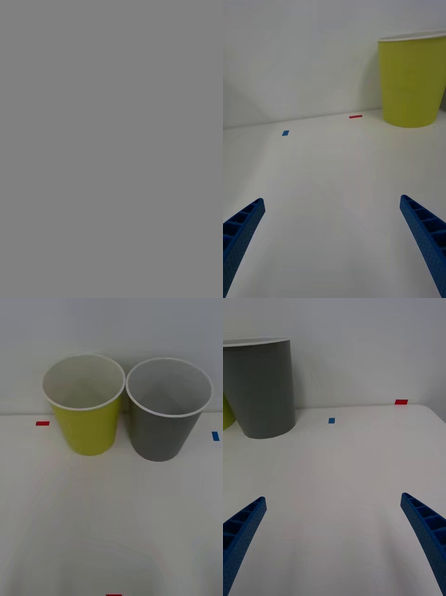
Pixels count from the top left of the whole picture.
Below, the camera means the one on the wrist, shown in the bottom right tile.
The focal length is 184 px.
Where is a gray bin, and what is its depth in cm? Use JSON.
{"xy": [263, 391], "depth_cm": 41.9}
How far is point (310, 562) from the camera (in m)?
0.233
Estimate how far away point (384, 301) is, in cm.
47.6
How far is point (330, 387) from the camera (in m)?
0.611
